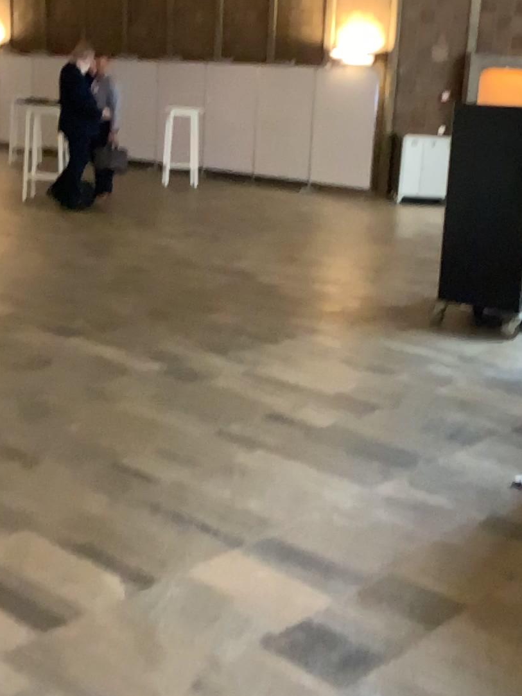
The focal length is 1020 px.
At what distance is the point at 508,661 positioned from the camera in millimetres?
2846

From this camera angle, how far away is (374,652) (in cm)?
287

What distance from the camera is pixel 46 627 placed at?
2.93 m

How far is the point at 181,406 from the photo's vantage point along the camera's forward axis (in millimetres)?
4870

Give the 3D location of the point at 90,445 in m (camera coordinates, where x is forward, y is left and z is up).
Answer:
(4.35, 0.72, -0.41)

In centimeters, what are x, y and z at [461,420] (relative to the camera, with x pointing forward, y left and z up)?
(489, -96, -35)

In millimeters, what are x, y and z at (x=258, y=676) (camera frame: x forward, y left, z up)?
(2738, 5, -864)

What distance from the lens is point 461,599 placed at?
319cm

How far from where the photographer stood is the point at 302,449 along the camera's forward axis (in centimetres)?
441

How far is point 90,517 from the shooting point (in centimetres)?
367

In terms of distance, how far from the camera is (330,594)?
319cm

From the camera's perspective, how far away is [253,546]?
3503mm
